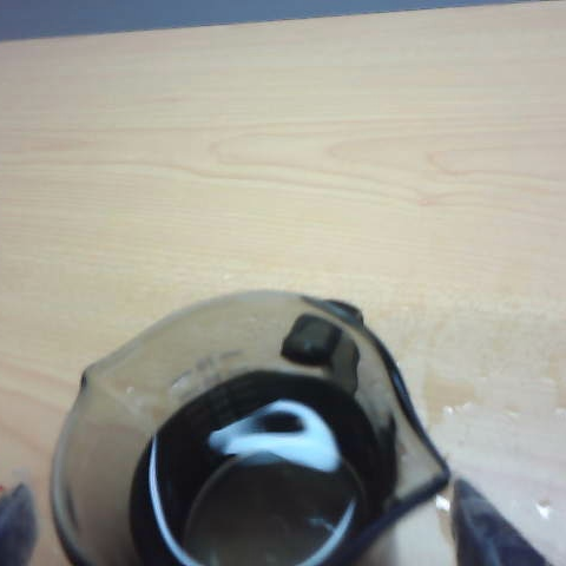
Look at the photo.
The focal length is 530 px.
> Moving forward 0.01 m along where it's aimed, does the hand stay short of the measuring cup? (yes/no)
yes
